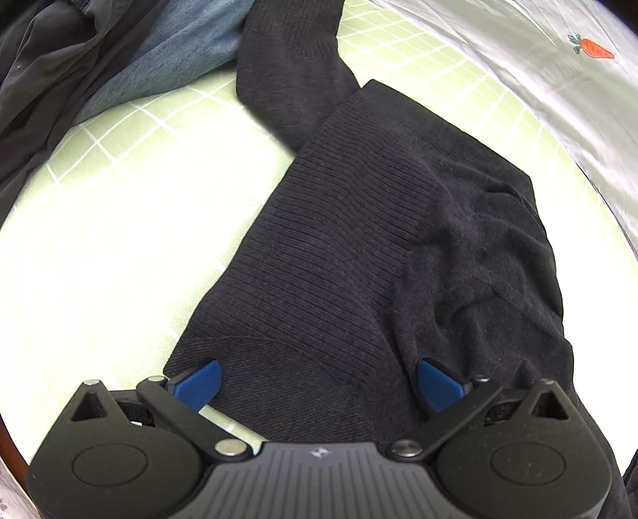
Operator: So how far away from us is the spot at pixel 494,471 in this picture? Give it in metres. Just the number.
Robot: 0.048
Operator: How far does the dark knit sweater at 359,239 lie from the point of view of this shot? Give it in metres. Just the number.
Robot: 0.186
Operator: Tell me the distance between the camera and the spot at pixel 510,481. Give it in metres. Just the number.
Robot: 0.044
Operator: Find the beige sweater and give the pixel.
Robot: Not in this picture.
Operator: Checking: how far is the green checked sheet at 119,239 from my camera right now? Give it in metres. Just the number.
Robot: 0.187
